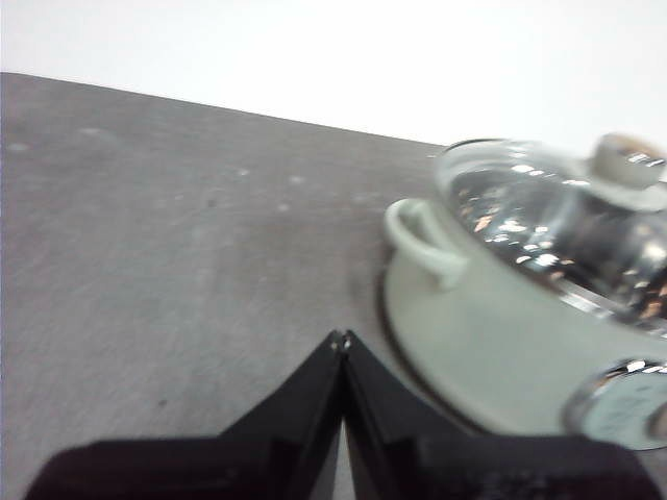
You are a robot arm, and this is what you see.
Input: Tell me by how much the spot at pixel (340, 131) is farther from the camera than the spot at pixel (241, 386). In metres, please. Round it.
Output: 0.42 meters
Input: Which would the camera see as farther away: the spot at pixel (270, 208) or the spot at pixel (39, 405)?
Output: the spot at pixel (270, 208)
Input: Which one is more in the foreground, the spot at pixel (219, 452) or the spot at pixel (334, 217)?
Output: the spot at pixel (219, 452)
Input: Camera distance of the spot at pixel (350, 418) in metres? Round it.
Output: 0.11 meters
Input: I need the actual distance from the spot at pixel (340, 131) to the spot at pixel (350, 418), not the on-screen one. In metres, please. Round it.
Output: 0.68 meters
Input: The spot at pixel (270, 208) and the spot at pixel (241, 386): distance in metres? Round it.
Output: 0.24 meters
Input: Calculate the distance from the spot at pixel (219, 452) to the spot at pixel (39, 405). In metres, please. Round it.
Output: 0.29 meters
